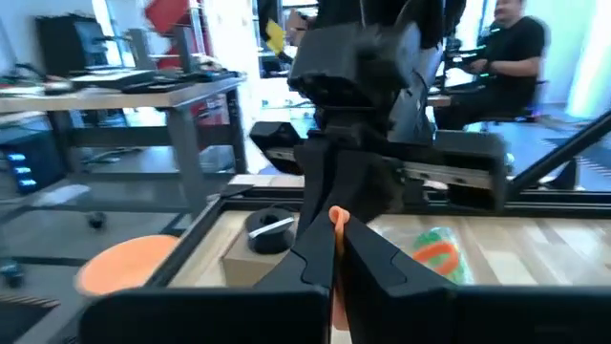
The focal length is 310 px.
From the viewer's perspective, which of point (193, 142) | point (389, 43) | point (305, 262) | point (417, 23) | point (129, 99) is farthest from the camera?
point (193, 142)

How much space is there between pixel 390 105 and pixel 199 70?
50.40 inches

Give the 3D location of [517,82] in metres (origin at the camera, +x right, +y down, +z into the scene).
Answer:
(1.325, -0.579, 1.930)

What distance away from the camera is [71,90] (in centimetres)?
111.1

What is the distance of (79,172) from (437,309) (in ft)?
8.377

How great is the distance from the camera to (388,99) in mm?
197

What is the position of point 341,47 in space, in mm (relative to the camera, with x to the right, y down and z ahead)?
(19, -71, 171)

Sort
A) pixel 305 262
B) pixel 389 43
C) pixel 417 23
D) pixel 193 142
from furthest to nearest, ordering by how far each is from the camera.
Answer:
pixel 193 142, pixel 417 23, pixel 389 43, pixel 305 262

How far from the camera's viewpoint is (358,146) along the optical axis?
0.201 m

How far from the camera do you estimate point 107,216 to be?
91.49 inches

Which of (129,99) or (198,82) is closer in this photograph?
(129,99)

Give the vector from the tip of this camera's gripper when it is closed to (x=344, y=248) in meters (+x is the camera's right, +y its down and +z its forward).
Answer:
(0.000, 0.002, -0.023)

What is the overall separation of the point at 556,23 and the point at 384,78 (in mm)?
4668

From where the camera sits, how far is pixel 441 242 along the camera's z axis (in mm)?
468

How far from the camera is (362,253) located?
73mm

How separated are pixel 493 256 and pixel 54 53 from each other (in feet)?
14.558

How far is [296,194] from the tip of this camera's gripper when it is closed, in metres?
0.541

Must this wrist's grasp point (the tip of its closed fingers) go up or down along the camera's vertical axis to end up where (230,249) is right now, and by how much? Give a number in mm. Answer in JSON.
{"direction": "down", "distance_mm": 83}

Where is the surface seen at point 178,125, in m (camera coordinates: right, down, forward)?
(-0.484, -0.183, 1.152)

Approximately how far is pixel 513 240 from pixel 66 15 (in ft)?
14.747

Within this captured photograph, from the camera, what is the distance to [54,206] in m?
1.675

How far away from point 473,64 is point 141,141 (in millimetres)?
2117

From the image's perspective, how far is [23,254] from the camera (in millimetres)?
1915

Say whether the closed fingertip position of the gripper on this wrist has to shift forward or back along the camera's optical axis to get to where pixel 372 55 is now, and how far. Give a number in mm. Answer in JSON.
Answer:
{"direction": "forward", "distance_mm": 56}

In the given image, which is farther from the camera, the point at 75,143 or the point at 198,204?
the point at 75,143

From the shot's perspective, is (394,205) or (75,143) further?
(75,143)

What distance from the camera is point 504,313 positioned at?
0.034 metres
